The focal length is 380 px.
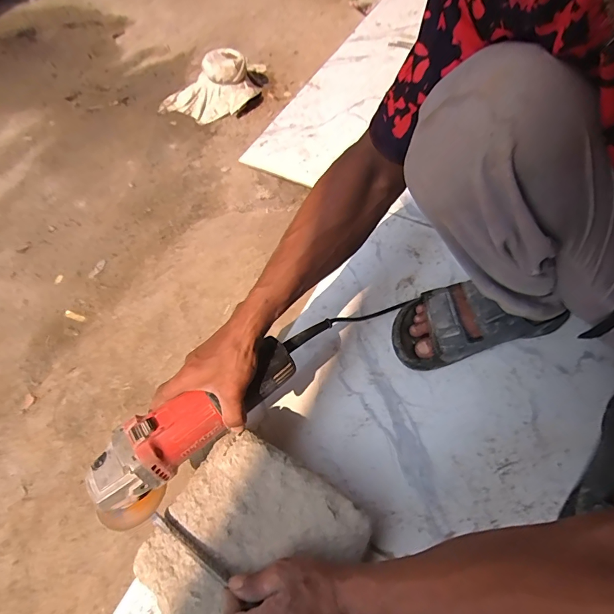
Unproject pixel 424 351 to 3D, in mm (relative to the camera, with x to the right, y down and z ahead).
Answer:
(168, 64, 548)

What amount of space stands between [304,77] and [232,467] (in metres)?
1.44

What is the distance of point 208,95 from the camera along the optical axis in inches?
52.10

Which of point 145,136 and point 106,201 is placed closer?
point 106,201

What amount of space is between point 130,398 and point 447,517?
0.53 meters

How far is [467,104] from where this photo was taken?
0.23 m

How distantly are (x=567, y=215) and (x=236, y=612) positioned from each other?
423 mm

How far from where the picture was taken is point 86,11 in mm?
1769

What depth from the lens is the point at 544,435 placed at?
508 millimetres

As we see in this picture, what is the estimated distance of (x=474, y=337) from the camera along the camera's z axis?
1.748 feet

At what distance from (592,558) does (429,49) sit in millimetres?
351

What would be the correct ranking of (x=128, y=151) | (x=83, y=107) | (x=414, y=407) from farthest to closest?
(x=83, y=107), (x=128, y=151), (x=414, y=407)

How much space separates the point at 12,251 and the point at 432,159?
3.934 ft

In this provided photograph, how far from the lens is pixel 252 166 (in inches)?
32.34

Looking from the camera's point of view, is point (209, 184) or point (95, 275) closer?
point (95, 275)

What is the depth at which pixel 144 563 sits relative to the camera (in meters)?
0.40

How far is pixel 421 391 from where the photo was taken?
0.55 meters

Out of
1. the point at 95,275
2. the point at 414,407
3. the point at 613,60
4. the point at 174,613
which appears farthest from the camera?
the point at 95,275

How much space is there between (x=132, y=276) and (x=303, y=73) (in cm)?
103.1

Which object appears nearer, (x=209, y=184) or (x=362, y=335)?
(x=362, y=335)

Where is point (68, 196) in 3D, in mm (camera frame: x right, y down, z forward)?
(-726, -337, 1164)

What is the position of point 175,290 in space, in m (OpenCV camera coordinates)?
(-0.292, -0.037, 0.847)

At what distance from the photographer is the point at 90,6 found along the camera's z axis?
1810mm
